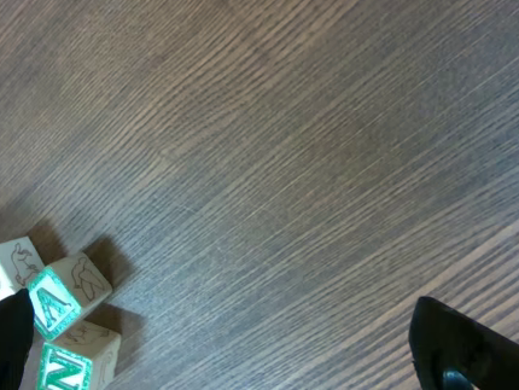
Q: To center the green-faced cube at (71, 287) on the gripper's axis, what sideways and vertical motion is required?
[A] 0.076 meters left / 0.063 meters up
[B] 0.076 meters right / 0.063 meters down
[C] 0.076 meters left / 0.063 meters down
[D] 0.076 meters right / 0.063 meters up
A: [C] 0.076 meters left / 0.063 meters down
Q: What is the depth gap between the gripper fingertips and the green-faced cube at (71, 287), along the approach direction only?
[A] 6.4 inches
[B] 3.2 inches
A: [B] 3.2 inches
